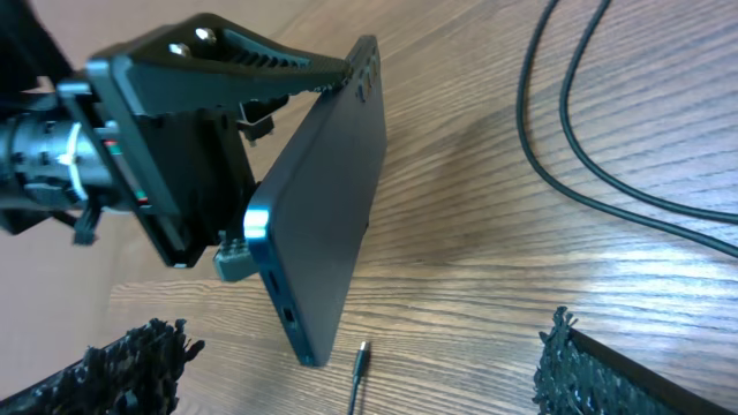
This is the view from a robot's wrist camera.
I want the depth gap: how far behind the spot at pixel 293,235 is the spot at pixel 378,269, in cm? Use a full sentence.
The camera's distance to the spot at pixel 378,269 is greater than its distance to the spot at pixel 293,235 by 21.9 cm.
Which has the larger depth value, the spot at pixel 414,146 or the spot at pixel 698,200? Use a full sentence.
Of the two, the spot at pixel 414,146 and the spot at pixel 698,200, the farther is the spot at pixel 414,146.
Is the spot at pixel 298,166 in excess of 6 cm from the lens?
yep
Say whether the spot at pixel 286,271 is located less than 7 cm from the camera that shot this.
nope
